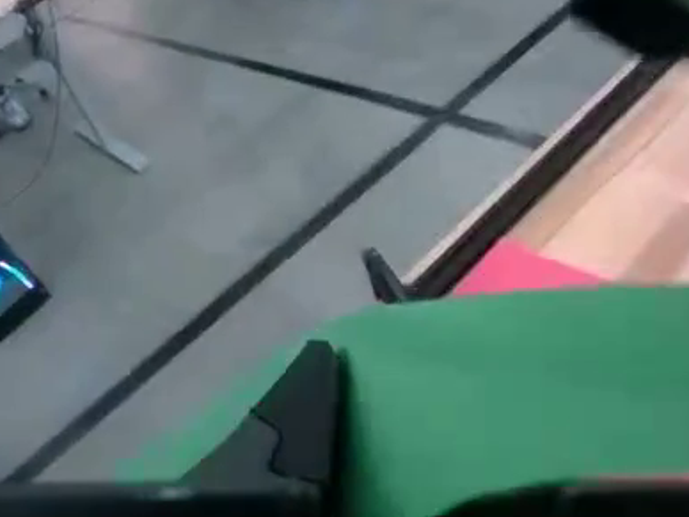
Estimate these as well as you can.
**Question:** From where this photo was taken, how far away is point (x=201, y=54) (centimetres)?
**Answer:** Approximately 317.5 cm.

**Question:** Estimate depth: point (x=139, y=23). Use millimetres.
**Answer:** Approximately 3743 mm.

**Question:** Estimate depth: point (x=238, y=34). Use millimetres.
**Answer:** Approximately 3229 mm.

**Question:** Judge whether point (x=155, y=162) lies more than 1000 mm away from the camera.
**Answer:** Yep.

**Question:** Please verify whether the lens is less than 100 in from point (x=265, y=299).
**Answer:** Yep.

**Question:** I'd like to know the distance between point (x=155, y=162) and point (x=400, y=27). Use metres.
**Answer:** Approximately 1.325 m.

